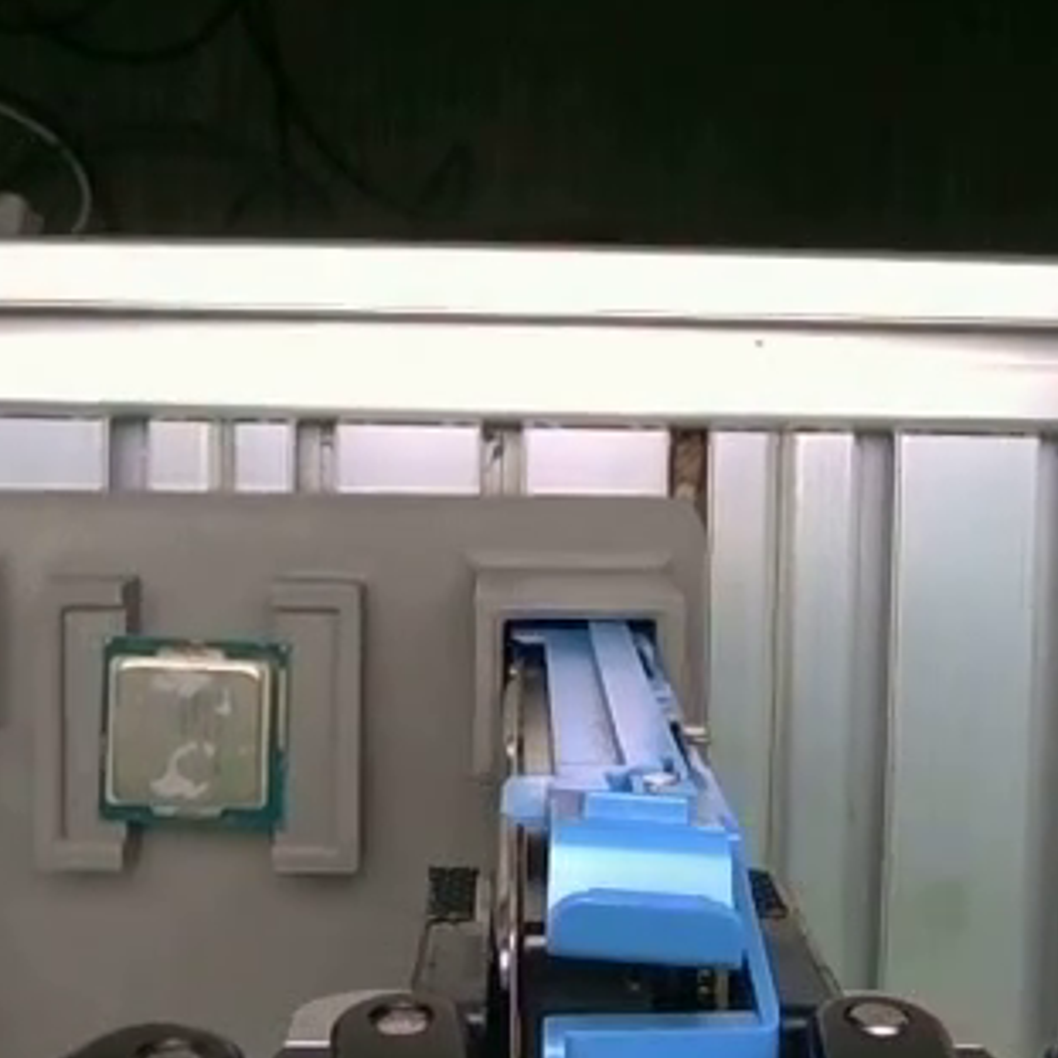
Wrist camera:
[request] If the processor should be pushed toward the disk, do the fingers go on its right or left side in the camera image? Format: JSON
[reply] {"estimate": "left"}
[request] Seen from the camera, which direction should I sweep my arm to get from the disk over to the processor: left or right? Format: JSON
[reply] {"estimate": "left"}
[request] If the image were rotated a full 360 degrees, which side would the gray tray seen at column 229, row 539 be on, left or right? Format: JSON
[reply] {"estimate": "left"}
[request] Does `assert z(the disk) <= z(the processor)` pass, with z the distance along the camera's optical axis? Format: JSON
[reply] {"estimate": "yes"}
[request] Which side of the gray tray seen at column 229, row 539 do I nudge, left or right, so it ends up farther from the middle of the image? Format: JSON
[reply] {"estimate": "right"}
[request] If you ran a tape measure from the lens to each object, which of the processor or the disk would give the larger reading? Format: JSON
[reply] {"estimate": "the processor"}
